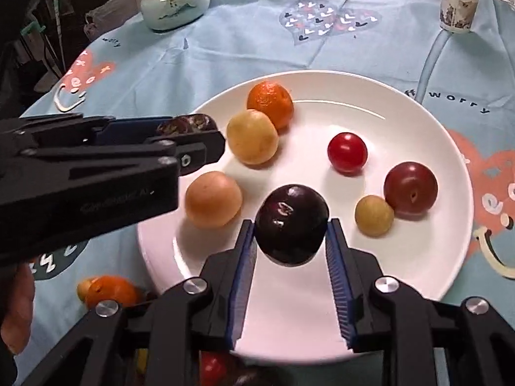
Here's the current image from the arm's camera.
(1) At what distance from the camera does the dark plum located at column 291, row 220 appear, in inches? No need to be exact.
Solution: About 4 inches.
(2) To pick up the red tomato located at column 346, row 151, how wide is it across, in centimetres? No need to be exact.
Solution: About 3 centimetres.
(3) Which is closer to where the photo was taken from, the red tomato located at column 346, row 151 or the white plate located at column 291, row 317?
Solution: The white plate.
